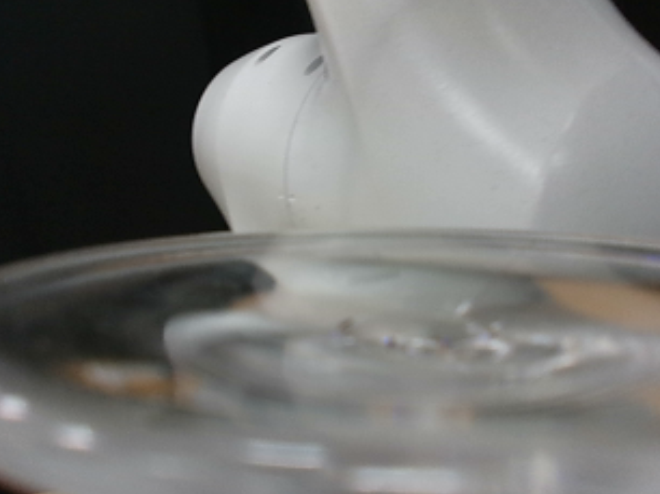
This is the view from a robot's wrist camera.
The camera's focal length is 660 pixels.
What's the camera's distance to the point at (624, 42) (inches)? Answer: Approximately 8.5 in.
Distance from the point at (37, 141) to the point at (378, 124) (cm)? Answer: Approximately 37.3 cm.
